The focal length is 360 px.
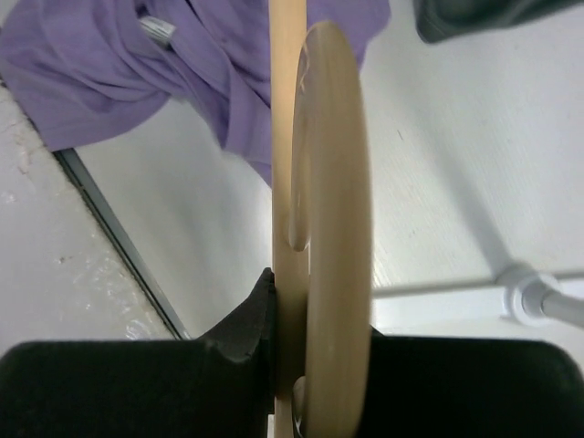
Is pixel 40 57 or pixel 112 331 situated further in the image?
pixel 112 331

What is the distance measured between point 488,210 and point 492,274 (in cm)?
6.6

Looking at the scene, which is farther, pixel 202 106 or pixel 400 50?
pixel 400 50

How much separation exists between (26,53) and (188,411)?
0.367 meters

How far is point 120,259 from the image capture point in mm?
330

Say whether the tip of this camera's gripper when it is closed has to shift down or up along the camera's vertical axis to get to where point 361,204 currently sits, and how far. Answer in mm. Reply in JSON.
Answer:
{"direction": "up", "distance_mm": 26}

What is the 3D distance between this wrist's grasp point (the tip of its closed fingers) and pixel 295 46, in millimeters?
86

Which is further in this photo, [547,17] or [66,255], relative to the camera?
[547,17]

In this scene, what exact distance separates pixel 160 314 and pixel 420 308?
0.813 feet

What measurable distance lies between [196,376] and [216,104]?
0.285 meters

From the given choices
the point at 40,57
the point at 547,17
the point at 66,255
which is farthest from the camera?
the point at 547,17

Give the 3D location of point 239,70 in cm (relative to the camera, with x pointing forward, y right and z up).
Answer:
(26.9, -4.3, 11.4)

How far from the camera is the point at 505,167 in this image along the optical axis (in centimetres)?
35.8

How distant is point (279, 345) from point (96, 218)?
0.293 m

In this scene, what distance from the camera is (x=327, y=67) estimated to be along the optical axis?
6.2 cm

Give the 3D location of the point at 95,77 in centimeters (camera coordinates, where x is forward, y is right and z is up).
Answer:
(28.8, -16.3, 11.7)

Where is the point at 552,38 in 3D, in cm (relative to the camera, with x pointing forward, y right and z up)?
(35.2, 25.3, 18.1)

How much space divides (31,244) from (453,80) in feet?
1.384

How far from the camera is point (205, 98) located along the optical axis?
29.0 centimetres

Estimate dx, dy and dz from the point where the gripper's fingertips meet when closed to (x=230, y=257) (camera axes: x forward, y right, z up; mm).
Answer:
(193, -61, -11)

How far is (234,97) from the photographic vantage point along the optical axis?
257 millimetres

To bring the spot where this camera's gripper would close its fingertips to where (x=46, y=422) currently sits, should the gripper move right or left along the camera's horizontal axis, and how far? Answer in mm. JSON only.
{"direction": "left", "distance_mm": 19}

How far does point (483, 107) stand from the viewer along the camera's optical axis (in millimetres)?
351

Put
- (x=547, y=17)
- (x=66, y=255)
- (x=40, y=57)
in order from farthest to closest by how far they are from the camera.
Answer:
(x=547, y=17)
(x=66, y=255)
(x=40, y=57)

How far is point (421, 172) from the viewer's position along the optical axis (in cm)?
35.0

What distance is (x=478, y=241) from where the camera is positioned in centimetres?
36.1

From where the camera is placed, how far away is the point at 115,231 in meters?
0.331
